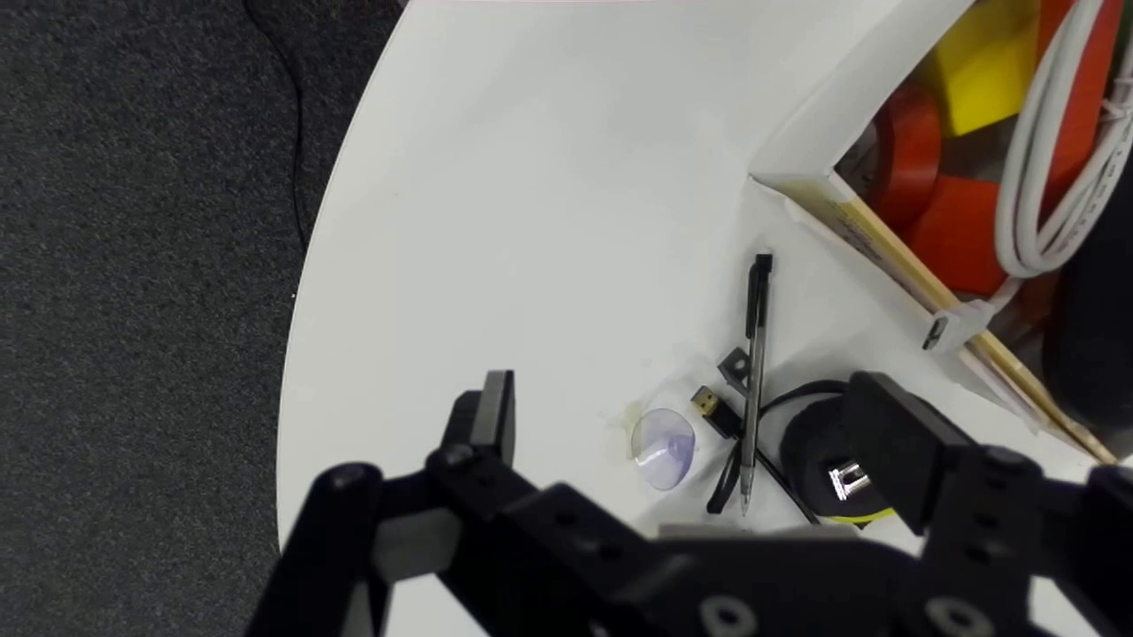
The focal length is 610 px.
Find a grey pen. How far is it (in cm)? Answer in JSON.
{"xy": [761, 268], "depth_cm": 32.1}
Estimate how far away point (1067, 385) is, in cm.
24.1
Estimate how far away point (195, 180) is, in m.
1.060
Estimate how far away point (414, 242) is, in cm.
33.3
